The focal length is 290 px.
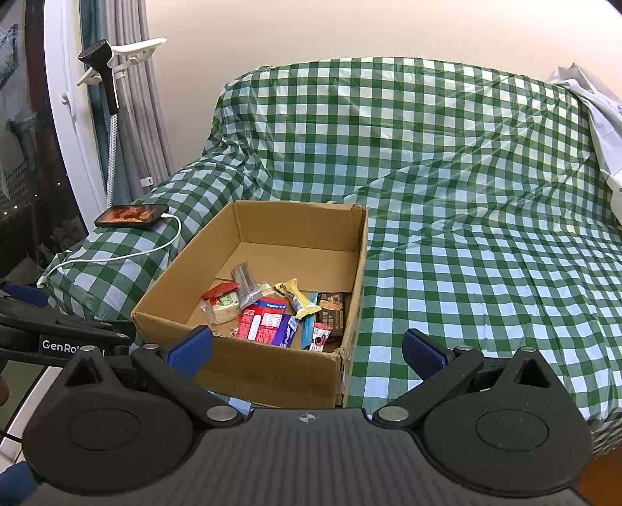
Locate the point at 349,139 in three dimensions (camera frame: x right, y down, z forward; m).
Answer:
(0.113, -0.327, 0.741)

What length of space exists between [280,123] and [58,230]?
2226mm

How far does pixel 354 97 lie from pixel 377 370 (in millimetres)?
676

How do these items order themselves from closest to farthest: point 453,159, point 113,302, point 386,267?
point 113,302
point 386,267
point 453,159

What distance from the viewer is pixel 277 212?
57.0cm

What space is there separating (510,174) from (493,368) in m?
0.80

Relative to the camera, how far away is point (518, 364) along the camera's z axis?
6.9cm

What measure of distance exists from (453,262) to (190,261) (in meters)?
0.51

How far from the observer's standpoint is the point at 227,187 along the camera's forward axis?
694mm

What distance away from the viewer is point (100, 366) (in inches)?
2.67

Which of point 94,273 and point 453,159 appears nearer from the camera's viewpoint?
point 94,273

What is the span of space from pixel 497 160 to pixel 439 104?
0.721ft

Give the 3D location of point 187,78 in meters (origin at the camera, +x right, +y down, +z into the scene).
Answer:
(-0.463, -0.695, 0.882)

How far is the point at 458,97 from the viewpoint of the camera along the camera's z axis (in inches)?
24.66

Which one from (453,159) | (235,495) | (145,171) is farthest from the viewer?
(145,171)

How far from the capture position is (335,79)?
0.69 meters

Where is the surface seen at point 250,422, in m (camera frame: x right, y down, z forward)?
(-0.012, 0.034, 0.054)

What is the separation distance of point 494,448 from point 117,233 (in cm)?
55.5

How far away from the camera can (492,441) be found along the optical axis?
0.132 ft

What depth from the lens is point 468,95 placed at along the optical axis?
617 mm

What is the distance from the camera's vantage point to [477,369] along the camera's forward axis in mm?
75

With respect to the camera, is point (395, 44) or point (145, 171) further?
point (145, 171)

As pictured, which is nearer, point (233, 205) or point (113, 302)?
point (113, 302)
